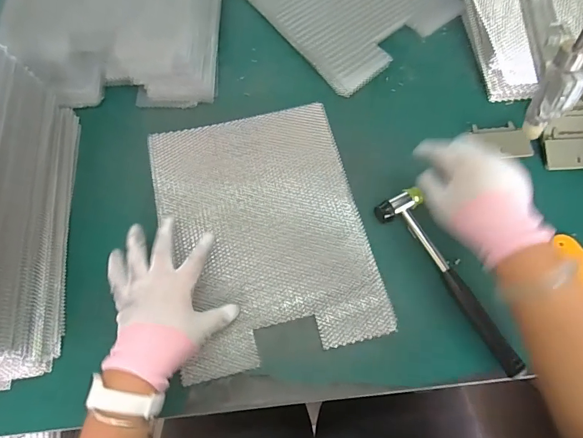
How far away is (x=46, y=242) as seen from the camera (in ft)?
1.552

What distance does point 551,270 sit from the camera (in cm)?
36.0

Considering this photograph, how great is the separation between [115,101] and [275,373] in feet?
1.442

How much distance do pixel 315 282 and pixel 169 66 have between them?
1.084ft

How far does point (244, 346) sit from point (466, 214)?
28.2 centimetres

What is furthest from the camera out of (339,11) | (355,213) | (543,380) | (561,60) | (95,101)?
(339,11)

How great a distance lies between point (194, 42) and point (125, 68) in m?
0.097

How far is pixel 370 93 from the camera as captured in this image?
23.04 inches

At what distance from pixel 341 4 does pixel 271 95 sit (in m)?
0.200

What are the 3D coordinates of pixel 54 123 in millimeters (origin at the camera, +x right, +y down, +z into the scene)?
(-311, -125, 520)

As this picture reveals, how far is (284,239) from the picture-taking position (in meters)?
0.505

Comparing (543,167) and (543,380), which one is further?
(543,167)

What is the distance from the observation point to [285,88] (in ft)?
1.960

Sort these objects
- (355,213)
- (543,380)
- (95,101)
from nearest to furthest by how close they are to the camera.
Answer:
(543,380)
(355,213)
(95,101)

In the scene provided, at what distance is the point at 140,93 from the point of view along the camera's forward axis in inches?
22.18

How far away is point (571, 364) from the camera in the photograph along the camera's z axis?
0.349 metres

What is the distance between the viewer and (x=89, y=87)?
0.557 m

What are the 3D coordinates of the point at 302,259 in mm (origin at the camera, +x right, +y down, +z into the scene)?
(13, 51, 494)

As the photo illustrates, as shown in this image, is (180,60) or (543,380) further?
(180,60)

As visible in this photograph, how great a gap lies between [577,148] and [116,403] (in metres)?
0.628

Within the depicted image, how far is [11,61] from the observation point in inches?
17.54

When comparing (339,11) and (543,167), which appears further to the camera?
(339,11)

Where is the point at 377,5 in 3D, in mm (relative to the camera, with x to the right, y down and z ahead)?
(138, -340, 633)
